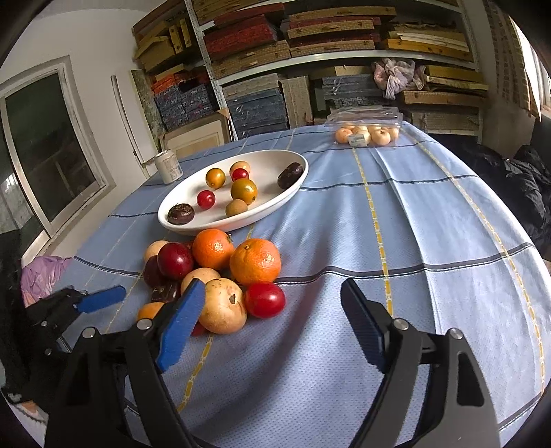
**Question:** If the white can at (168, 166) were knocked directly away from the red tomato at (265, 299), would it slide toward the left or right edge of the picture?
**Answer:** left

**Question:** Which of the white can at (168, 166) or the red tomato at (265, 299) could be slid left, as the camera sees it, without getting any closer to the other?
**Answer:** the white can

